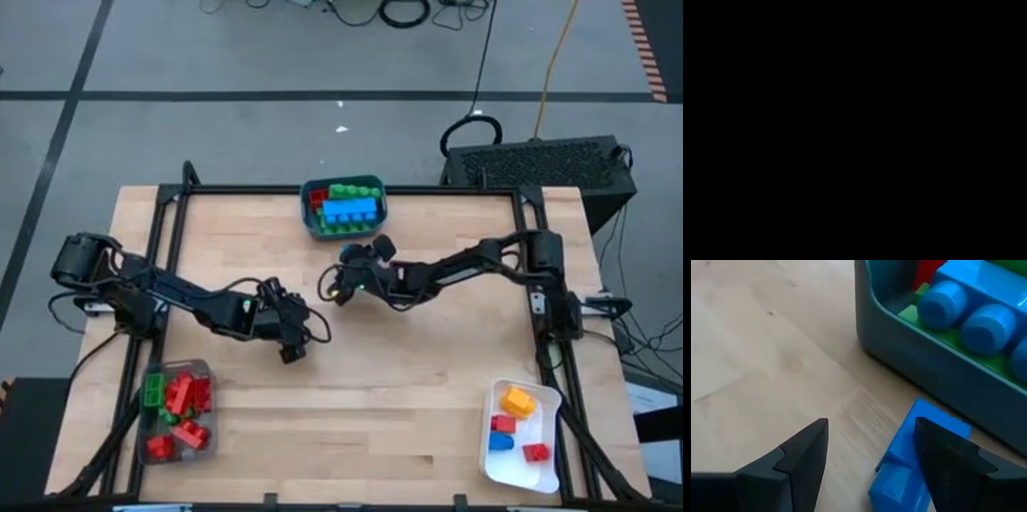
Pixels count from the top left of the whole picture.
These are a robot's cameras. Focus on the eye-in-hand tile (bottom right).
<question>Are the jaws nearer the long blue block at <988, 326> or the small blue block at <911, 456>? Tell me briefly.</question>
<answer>It's the small blue block.</answer>
